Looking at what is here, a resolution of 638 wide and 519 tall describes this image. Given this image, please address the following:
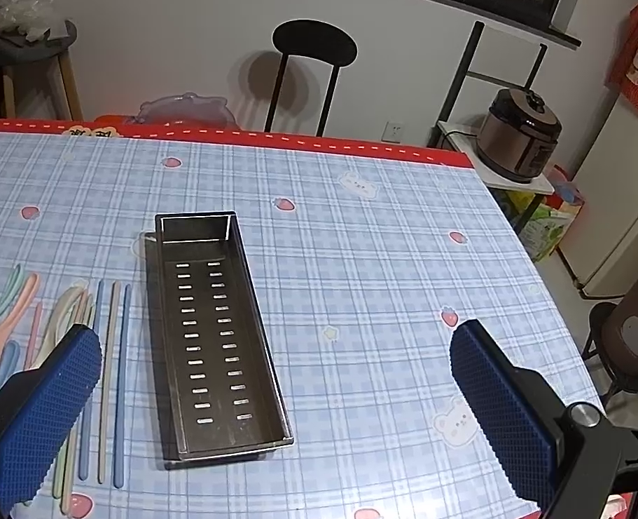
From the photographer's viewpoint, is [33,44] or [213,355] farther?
[33,44]

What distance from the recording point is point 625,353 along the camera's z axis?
910 mm

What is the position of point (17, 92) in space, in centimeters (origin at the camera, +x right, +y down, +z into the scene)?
(-102.1, -54.2, 111.7)

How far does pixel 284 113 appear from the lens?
4.763 ft

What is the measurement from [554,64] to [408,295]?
1.543 metres

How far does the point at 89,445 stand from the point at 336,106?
4.602ft

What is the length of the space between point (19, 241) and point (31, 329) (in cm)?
13.5

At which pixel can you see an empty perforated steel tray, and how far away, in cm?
(216,332), 44.2 cm

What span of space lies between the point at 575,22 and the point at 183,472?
1.924 metres

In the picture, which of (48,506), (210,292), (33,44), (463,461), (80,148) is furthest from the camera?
(33,44)

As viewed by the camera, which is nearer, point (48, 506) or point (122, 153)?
point (48, 506)

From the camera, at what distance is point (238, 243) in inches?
18.84

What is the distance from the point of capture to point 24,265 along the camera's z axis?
0.422m

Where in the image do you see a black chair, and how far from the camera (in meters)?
[314, 43], 1.112 meters

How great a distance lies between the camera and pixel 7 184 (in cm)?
48.8

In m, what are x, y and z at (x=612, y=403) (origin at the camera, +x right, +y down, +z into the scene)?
(1.127, 0.585, 1.305)

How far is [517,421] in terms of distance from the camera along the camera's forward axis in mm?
80

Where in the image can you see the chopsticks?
(107, 367)

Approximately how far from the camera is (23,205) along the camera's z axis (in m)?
0.475

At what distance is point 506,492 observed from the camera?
1.256ft

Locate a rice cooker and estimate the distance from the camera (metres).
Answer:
(520, 142), 1.292 metres
